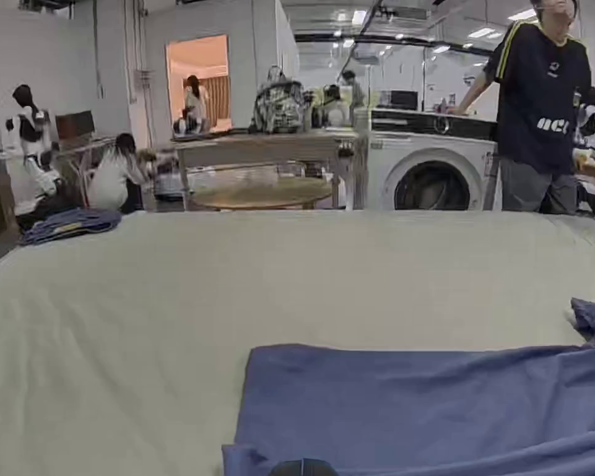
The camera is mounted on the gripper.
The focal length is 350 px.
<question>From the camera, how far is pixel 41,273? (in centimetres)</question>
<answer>61 cm</answer>
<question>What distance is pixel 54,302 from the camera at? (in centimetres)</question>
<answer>50 cm</answer>
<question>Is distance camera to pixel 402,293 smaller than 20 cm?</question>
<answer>no</answer>
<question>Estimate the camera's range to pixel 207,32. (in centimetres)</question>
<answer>555 cm</answer>
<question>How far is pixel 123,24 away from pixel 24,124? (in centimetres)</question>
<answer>328 cm</answer>
